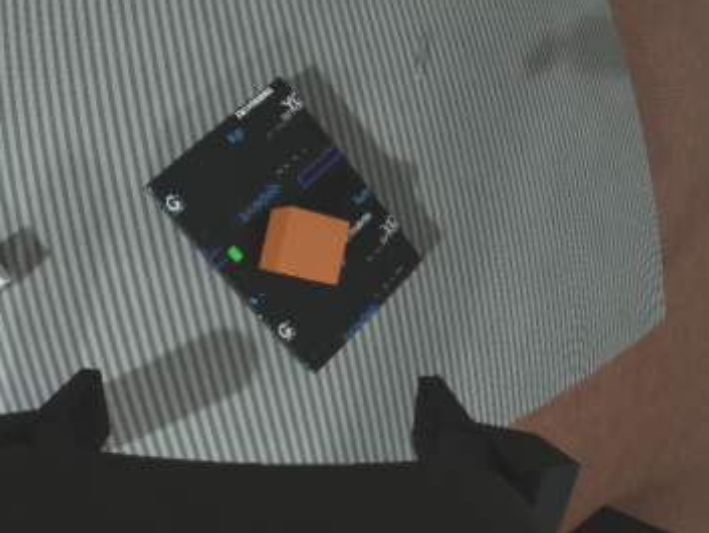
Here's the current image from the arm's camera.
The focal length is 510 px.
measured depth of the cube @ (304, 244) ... 36.3 cm
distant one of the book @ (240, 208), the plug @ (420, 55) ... the plug
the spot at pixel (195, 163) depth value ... 37.0 cm
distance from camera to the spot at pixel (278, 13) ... 42.5 cm
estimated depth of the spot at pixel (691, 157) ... 216.5 cm
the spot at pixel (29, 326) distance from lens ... 34.5 cm
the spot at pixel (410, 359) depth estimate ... 50.5 cm
